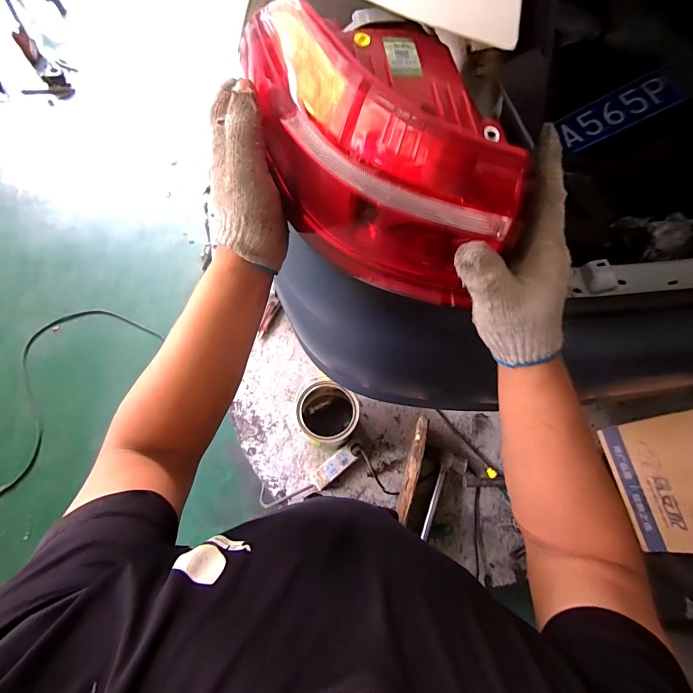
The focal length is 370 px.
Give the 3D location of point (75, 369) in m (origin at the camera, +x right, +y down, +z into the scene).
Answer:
(-1.289, 0.112, 1.755)

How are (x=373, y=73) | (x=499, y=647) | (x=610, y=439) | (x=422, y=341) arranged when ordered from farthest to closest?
(x=610, y=439) > (x=422, y=341) > (x=499, y=647) > (x=373, y=73)

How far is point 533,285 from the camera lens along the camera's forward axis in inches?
10.98

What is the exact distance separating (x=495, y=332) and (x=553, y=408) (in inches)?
3.60

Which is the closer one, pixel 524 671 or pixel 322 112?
pixel 524 671

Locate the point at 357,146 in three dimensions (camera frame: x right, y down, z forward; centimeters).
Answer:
(0.9, -15.8, 29.3)

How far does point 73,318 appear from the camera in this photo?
177.2 cm

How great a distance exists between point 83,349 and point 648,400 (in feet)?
7.437

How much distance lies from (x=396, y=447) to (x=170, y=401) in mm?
802

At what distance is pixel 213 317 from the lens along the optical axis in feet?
1.124

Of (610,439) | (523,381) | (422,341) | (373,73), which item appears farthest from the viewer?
(610,439)

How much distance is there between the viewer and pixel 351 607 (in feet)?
0.810

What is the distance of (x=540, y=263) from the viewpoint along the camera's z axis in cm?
27.6

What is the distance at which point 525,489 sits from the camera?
0.368 m

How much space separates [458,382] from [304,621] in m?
0.695

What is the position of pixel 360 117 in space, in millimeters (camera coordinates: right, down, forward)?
(10, -170, 274)

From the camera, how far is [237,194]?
29.7 cm

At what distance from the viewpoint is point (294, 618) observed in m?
0.234

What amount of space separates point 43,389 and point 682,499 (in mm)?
2310

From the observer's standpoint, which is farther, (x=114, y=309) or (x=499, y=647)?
(x=114, y=309)

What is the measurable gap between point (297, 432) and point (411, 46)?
95.9 centimetres

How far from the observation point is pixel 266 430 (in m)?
1.069

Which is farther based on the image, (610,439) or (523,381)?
(610,439)
